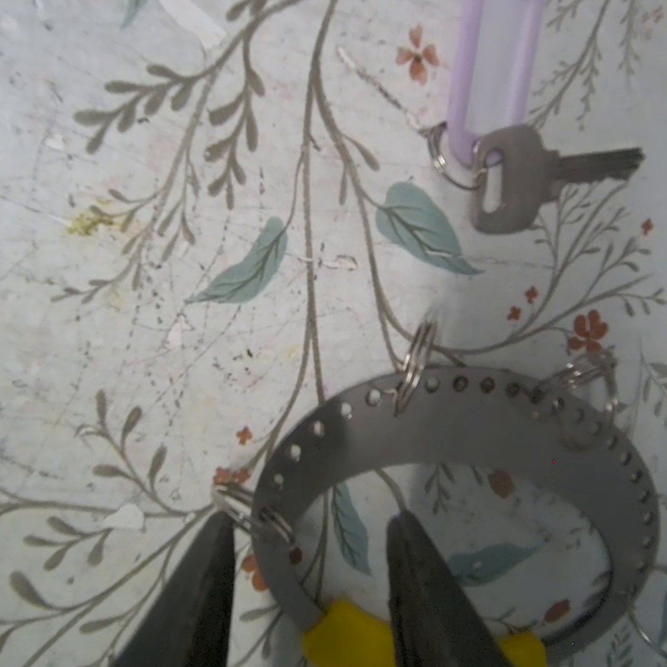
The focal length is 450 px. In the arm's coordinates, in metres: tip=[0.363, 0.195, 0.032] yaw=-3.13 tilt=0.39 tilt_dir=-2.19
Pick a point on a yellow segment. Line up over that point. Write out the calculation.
Yellow segment: pixel (348, 636)
Where the gripper would land: (289, 477)
Error right in the picture: about 0.015 m
Error up in the picture: about -0.044 m
Picture right, in the arm's axes = (cos(yaw), sin(yaw)) = (cos(-3.13), sin(-3.13)) = (-1.000, -0.012)
Picture up, in the arm's axes = (-sin(yaw), cos(yaw)) = (0.012, -1.000)
Move = error right * picture right + error up * picture up = 0.015 * (-1.000, -0.012) + (-0.044) * (0.012, -1.000) = (-0.016, 0.044) m
New position = tip + move = (0.363, 0.195) + (-0.016, 0.044) = (0.347, 0.239) m
Length of the move = sqrt((-0.016)^2 + 0.044^2) = 0.047 m
Lined up to begin with (within 0.02 m)? 0.047 >= 0.02, so no
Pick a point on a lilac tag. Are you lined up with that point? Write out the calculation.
Lilac tag: pixel (495, 44)
Where the gripper would land: (289, 477)
Error right in the picture: about 0.049 m
Error up in the picture: about 0.100 m
Picture right, in the arm's axes = (cos(yaw), sin(yaw)) = (cos(-3.13), sin(-3.13)) = (-1.000, -0.012)
Picture up, in the arm's axes = (-sin(yaw), cos(yaw)) = (0.012, -1.000)
Move = error right * picture right + error up * picture up = 0.049 * (-1.000, -0.012) + 0.100 * (0.012, -1.000) = (-0.048, -0.101) m
New position = tip + move = (0.363, 0.195) + (-0.048, -0.101) = (0.315, 0.094) m
Length of the move = sqrt((-0.048)^2 + (-0.101)^2) = 0.112 m
Lined up (within 0.02 m)? 0.112 >= 0.02, so no
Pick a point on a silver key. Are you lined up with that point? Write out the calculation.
Silver key: pixel (521, 176)
Where the gripper would land: (289, 477)
Error right in the picture: about 0.061 m
Error up in the picture: about 0.072 m
Picture right, in the arm's axes = (cos(yaw), sin(yaw)) = (cos(-3.13), sin(-3.13)) = (-1.000, -0.012)
Picture up, in the arm's axes = (-sin(yaw), cos(yaw)) = (0.012, -1.000)
Move = error right * picture right + error up * picture up = 0.061 * (-1.000, -0.012) + 0.072 * (0.012, -1.000) = (-0.060, -0.073) m
New position = tip + move = (0.363, 0.195) + (-0.060, -0.073) = (0.303, 0.122) m
Length of the move = sqrt((-0.060)^2 + (-0.073)^2) = 0.094 m
Lined up (within 0.02 m)? 0.094 >= 0.02, so no
